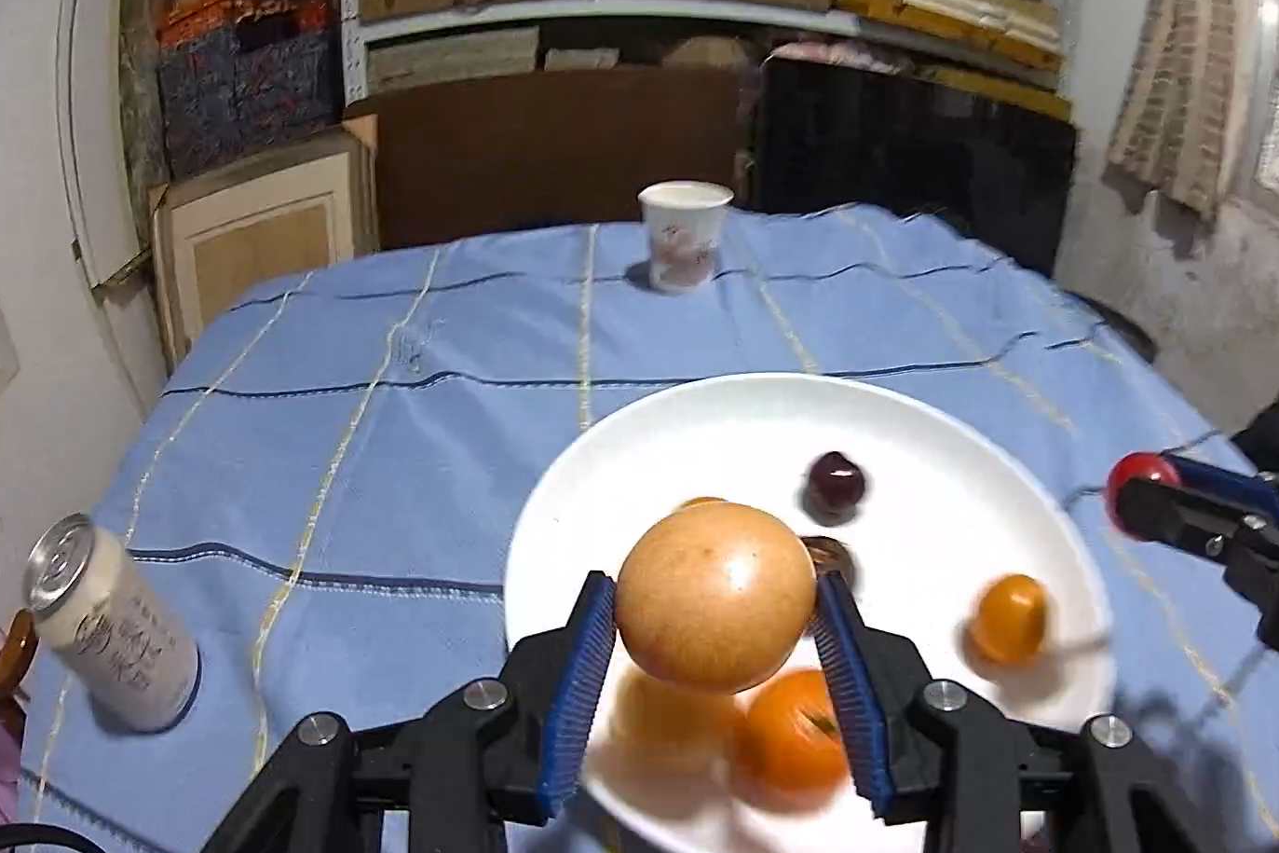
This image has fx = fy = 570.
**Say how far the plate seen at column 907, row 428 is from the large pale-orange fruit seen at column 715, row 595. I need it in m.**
about 0.229m

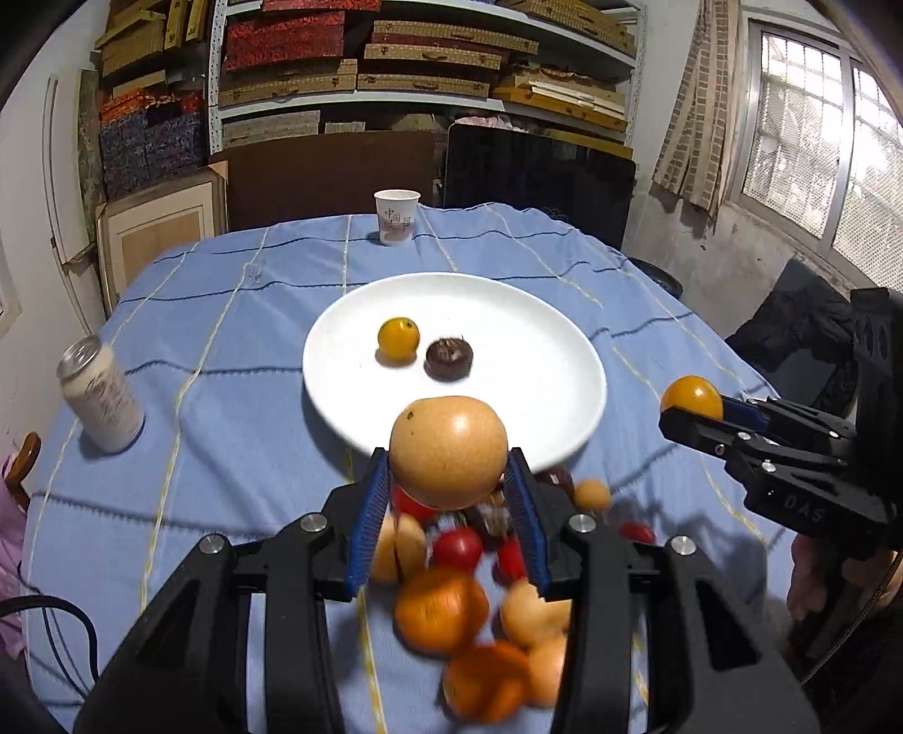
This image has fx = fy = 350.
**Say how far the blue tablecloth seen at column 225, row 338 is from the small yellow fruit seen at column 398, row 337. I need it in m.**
about 0.203m

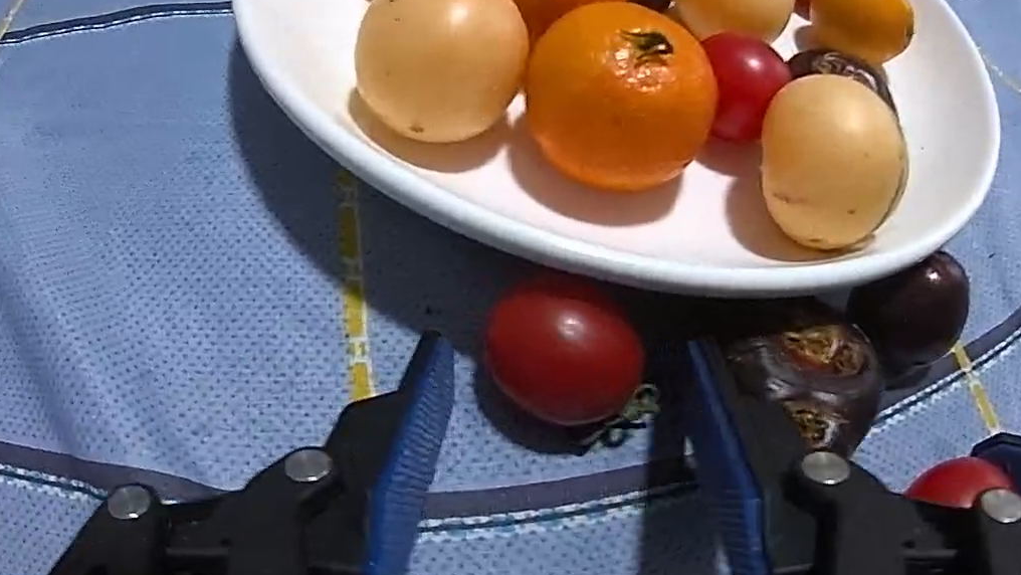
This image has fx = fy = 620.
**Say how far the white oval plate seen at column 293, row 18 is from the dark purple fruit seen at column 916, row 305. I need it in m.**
about 0.175m

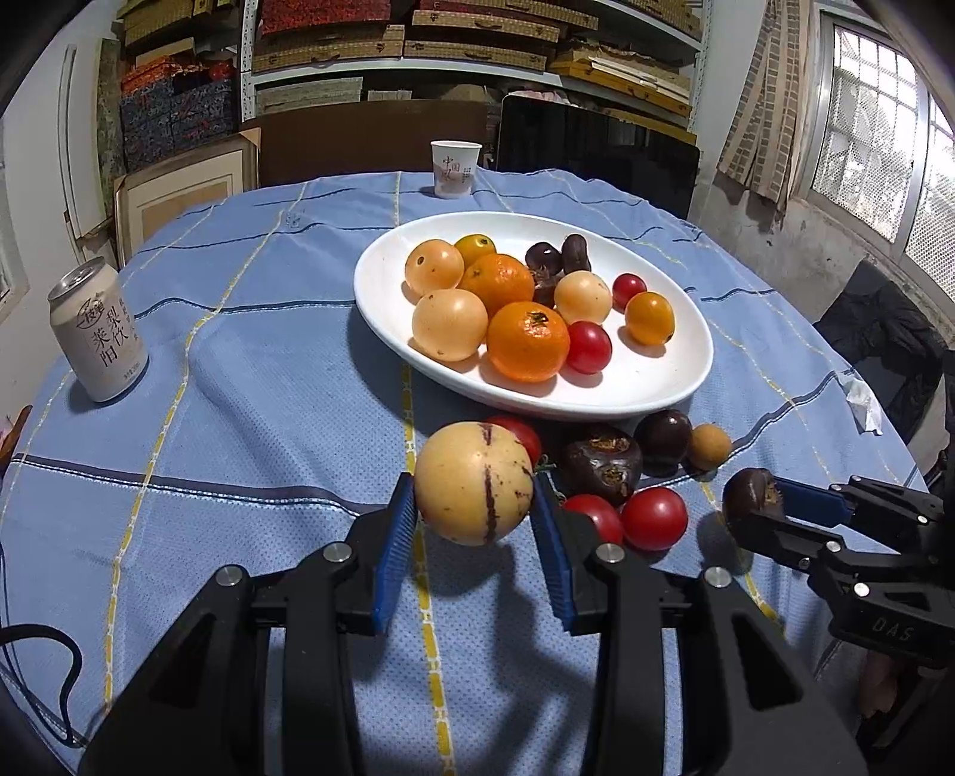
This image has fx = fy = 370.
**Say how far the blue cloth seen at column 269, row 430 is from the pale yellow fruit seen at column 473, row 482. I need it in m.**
about 0.119m

